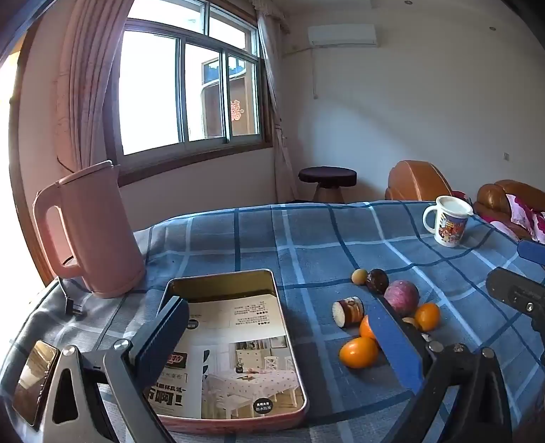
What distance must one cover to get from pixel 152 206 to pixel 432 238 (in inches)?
52.31

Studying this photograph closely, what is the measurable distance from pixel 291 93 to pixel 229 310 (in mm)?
2752

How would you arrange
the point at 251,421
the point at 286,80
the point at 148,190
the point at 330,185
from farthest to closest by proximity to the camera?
the point at 286,80
the point at 330,185
the point at 148,190
the point at 251,421

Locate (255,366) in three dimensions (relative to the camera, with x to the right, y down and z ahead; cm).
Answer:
(-1.9, 15.6, 19.8)

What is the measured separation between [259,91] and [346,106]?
3.361 feet

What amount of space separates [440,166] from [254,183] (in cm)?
220.5

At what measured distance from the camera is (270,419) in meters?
0.111

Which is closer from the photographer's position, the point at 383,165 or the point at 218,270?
the point at 218,270

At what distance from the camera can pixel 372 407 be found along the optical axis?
0.437ft

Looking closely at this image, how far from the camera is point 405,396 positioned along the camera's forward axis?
0.440 ft

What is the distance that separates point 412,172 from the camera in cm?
123.7

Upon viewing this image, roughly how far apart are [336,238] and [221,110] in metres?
1.772

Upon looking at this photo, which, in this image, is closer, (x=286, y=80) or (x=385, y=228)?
(x=385, y=228)

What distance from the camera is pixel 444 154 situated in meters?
1.884

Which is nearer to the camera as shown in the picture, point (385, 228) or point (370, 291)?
point (370, 291)

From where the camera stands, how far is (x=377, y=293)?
0.286m

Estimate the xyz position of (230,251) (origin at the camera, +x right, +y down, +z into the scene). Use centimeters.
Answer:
(-8.3, 5.8, 41.8)

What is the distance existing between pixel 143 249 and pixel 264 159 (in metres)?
2.075

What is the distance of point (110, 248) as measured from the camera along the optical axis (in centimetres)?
29.8

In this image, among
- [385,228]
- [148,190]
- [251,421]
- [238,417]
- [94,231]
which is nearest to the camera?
[251,421]

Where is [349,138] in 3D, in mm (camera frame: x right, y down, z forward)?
(906, -998, 2357)

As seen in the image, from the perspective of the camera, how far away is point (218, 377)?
0.603 feet

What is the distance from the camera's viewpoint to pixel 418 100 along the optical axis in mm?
1787
